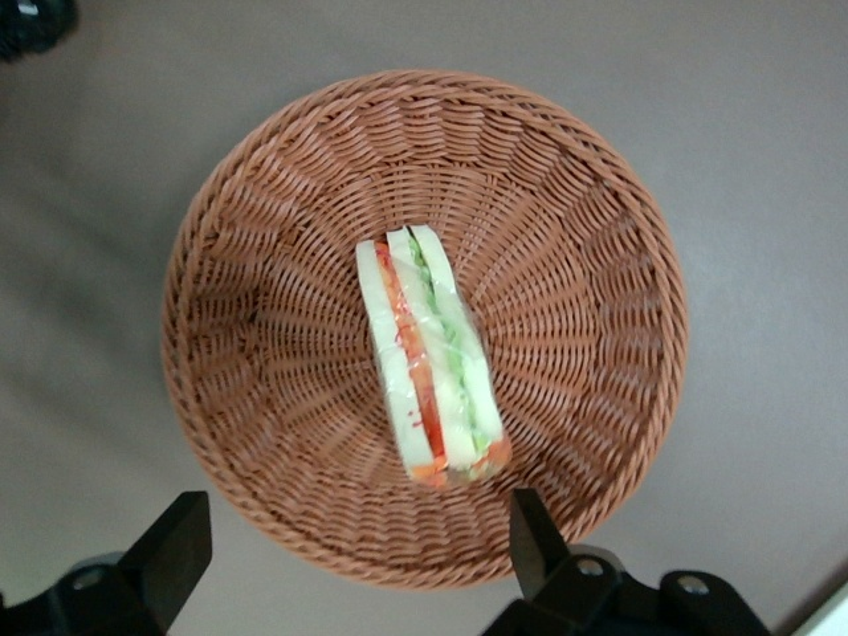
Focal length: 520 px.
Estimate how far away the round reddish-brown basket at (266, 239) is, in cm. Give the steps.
Physical size ~ 28.8 cm
Opposite edges: (180, 419), (668, 237)
Size in pixels = sqrt((668 - 180)**2 + (419 - 237)**2) = 521 px
Distance = focal length * physical size / size in pixels = 520 * 28.8 / 521 = 28.7 cm
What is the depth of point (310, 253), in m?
0.317
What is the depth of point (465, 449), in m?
0.216
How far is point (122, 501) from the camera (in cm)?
36.4
